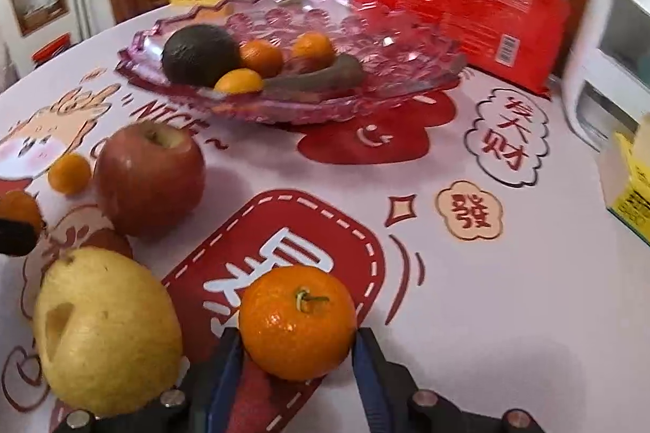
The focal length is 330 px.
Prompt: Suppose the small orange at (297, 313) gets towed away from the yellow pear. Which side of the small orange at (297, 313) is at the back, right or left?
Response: left

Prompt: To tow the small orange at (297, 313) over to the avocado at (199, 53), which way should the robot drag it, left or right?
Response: left

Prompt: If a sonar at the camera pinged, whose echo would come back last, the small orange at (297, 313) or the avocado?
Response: the avocado

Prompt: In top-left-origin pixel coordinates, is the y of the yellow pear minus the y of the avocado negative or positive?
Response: positive

